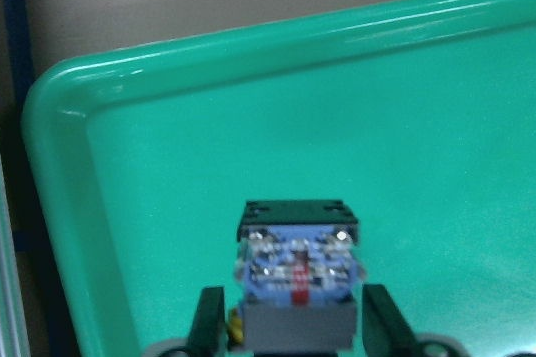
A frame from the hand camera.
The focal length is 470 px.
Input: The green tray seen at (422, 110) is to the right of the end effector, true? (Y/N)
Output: Y
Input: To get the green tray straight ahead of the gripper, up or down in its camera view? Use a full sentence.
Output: For the fingers to point right at the green tray, the wrist-cam view says move up.
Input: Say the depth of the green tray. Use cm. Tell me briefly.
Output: The green tray sits 24.6cm from the camera.
